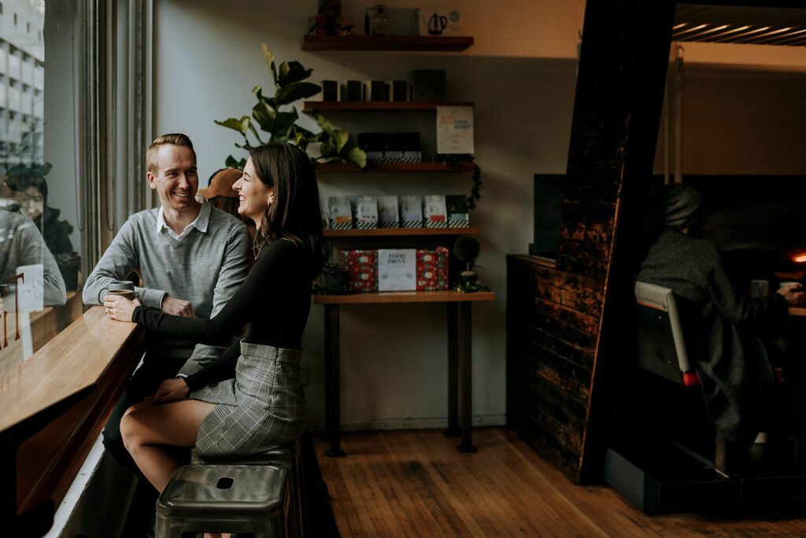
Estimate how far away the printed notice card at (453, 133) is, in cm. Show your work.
Edge pixels: (455, 105), (455, 155)
Physical size ≈ 29.6 cm
Apparent size = 155 - 105 = 50 px
Focal length ≈ 710 px
Depth = focal length · physical size / apparent size = 710 · 29.6 / 50 = 420.3 cm
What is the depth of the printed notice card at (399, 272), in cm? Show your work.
Edge pixels: (397, 249), (397, 291)
Physical size ≈ 25.0 cm
Apparent size = 291 - 249 = 42 px
Depth = focal length · physical size / apparent size = 710 · 25.0 / 42 = 422.6 cm
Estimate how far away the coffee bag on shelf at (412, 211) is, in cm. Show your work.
Edge pixels: (411, 195), (411, 228)
Physical size ≈ 19.7 cm
Apparent size = 228 - 195 = 33 px
Depth = focal length · physical size / apparent size = 710 · 19.7 / 33 = 423.8 cm
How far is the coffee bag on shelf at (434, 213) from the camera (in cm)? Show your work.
Edge pixels: (435, 194), (435, 228)
Physical size ≈ 19.9 cm
Apparent size = 228 - 194 = 34 px
Depth = focal length · physical size / apparent size = 710 · 19.9 / 34 = 415.6 cm
